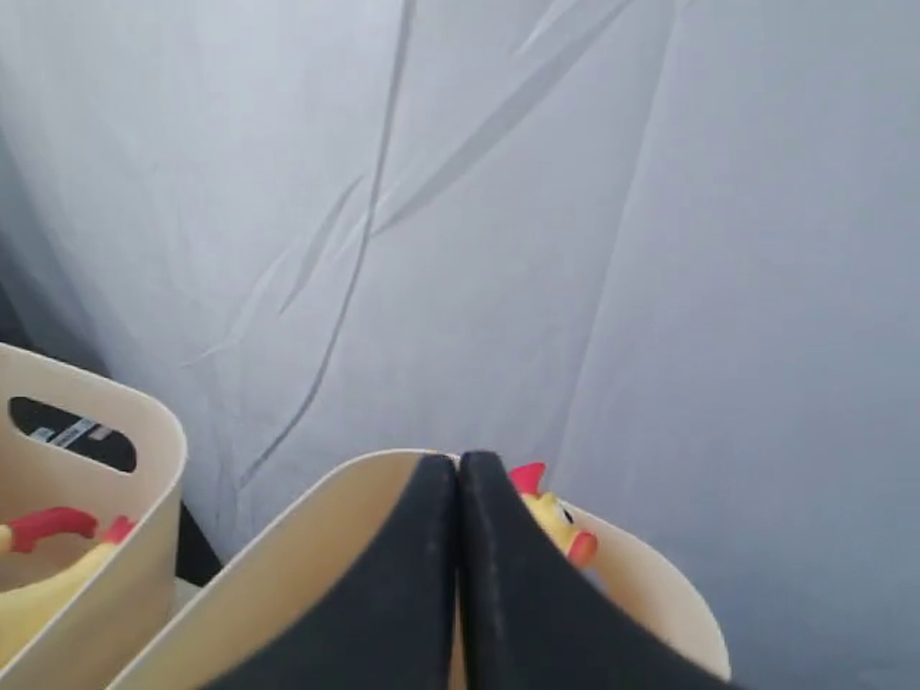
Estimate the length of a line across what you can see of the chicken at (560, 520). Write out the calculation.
Actual span ≈ 4.8 cm
Edge pixels: (521, 466), (589, 561)
Span in pixels = sqrt((589 - 521)^2 + (561 - 466)^2) = 117 px
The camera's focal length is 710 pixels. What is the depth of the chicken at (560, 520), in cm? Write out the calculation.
Depth = focal length * actual span / span in pixels = 710 * 4.8 / 117 = 29.1 cm
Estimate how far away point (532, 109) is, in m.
0.353
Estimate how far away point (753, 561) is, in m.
0.418
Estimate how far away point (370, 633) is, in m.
0.068
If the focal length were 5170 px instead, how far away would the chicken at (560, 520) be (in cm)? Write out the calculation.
Depth = focal length * actual span / span in pixels = 5170 * 4.8 / 117 = 212.1 cm
